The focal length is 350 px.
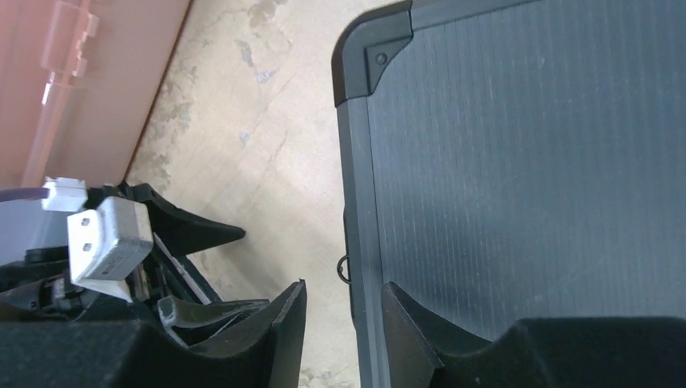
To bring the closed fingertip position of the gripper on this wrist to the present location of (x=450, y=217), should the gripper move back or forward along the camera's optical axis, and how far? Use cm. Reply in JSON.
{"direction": "forward", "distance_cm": 2.8}

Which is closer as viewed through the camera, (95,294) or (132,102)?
(95,294)

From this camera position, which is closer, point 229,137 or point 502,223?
point 502,223

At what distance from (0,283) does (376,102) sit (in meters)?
0.334

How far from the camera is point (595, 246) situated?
0.150 m

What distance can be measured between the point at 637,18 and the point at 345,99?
127 millimetres

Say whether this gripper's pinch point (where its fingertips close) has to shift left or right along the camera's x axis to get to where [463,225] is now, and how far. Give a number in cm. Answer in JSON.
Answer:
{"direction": "right", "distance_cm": 5.8}

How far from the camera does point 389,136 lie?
7.05 inches

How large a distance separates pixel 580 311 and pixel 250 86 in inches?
14.19

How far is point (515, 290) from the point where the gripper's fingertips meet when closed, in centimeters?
8.3

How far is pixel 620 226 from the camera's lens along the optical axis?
0.479ft

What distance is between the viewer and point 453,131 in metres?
0.170

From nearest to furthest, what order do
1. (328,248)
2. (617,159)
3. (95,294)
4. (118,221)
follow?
(617,159) → (118,221) → (95,294) → (328,248)

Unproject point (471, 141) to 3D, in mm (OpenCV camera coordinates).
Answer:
(58, -27, 167)

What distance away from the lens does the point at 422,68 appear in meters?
0.171

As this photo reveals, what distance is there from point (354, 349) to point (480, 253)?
209 mm

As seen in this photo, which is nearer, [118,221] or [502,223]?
[502,223]

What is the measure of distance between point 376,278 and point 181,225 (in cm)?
23.1

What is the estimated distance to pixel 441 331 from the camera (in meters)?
0.086

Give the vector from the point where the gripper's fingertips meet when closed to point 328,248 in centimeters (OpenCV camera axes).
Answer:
(-1.8, 1.3, 19.7)

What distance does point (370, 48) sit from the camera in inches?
6.85

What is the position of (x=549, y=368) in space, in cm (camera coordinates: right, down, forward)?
(2.1, 1.8, 3.6)

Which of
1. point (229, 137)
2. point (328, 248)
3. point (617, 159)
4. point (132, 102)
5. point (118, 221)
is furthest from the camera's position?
point (132, 102)

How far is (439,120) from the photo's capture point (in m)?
0.171

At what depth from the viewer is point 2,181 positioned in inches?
15.29

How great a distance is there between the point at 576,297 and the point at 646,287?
2.6cm

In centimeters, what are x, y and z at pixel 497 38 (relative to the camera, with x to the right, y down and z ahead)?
(6.8, -7.4, 16.0)
